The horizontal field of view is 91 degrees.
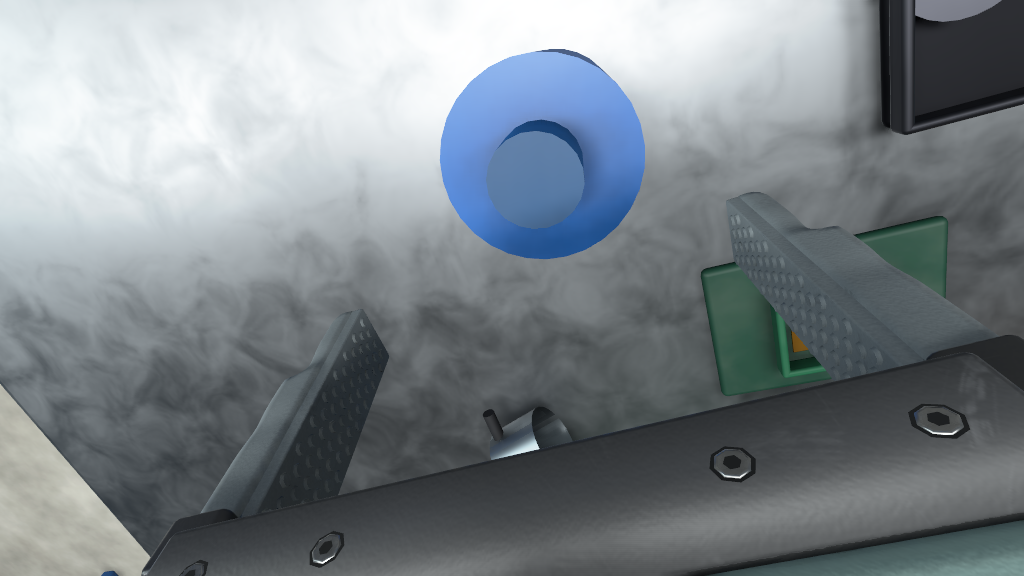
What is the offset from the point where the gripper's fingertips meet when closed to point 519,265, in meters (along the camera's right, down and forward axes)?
(-0.002, -0.020, 0.314)

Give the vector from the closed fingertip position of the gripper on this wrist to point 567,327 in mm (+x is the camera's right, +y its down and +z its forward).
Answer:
(45, 39, 337)

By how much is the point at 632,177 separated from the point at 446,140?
0.092 meters

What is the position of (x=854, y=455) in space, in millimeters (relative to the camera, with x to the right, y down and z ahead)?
(35, 17, 51)

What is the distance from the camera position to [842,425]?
0.180 feet

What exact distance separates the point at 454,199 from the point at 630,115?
9.5cm

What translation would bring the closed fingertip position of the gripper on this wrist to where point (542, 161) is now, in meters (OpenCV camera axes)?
(0.004, -0.052, 0.057)

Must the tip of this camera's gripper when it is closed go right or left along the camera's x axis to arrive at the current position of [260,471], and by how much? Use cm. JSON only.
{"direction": "left", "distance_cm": 6.0}

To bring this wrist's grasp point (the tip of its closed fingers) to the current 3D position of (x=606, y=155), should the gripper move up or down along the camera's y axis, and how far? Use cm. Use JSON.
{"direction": "up", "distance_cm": 6.2}

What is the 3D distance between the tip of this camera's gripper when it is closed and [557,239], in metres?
0.112

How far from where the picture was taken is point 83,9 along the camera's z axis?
41.2 centimetres

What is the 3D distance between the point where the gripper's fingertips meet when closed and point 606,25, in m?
0.301

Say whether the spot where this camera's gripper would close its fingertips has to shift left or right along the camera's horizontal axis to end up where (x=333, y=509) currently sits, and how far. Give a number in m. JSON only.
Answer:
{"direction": "left", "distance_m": 0.034}

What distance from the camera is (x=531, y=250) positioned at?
0.265 metres

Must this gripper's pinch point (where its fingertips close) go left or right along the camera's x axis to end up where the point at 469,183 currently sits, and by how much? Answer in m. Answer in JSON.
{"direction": "left", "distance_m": 0.031}

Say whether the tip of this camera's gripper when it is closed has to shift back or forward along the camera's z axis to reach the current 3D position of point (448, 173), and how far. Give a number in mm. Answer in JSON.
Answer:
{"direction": "forward", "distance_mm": 100}

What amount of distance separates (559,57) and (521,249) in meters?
0.094

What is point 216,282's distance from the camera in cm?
51.3

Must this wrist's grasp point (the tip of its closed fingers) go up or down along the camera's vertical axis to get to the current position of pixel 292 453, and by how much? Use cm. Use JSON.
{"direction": "down", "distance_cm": 3.7}

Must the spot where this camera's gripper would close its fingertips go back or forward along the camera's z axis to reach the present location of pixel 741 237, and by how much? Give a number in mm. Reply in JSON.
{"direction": "back", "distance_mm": 20}
